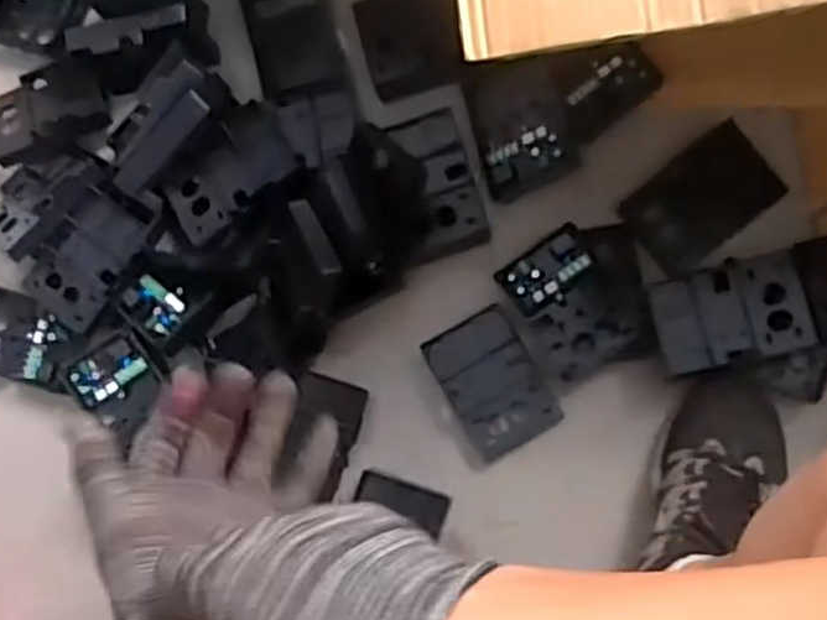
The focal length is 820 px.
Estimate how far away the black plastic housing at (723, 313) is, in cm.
72.8
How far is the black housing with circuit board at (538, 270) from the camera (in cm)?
74.9
